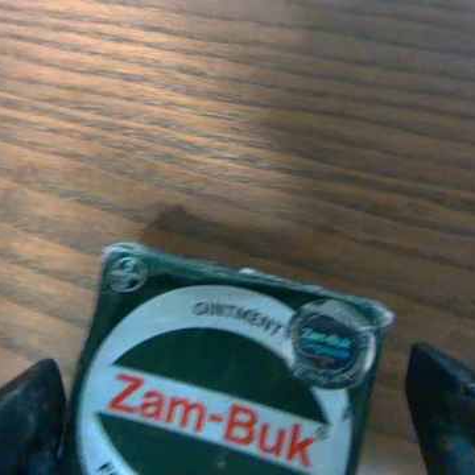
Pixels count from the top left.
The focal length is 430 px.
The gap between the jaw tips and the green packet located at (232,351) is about 14 mm.
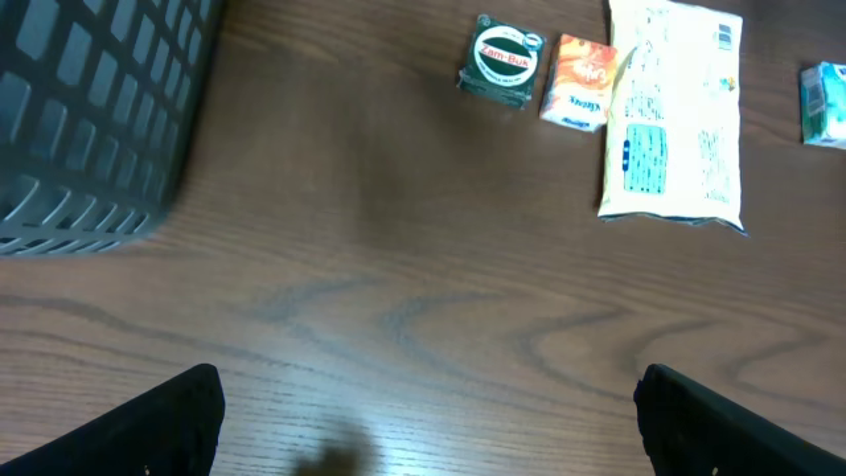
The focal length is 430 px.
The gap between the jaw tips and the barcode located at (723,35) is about 443 mm.
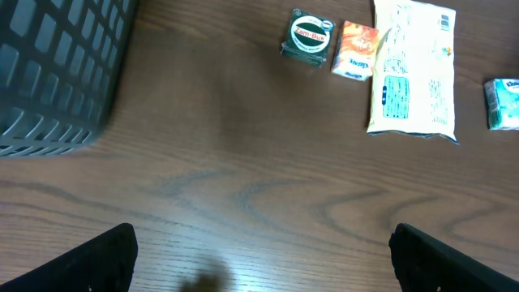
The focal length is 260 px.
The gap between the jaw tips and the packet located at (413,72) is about 368 mm.
